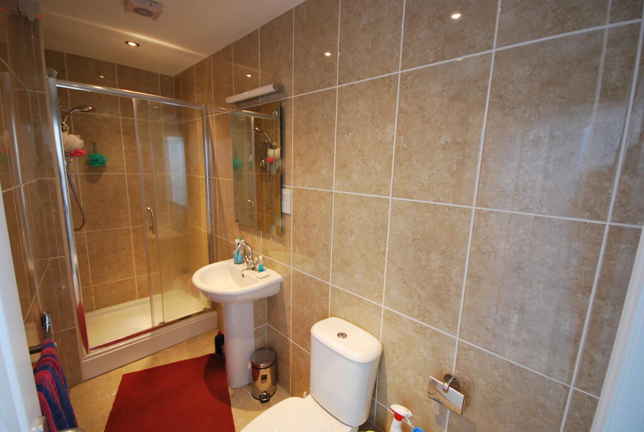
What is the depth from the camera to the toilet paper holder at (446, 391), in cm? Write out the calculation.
Edges: (449, 373), (449, 410)
Real size across the view ≈ 14.3 cm
Size in the image = 410 − 373 = 37 px
Focal length ≈ 270 px
Distance from the camera = focal length × real size ÷ size in the image = 270 × 14.3 ÷ 37 = 104.4 cm
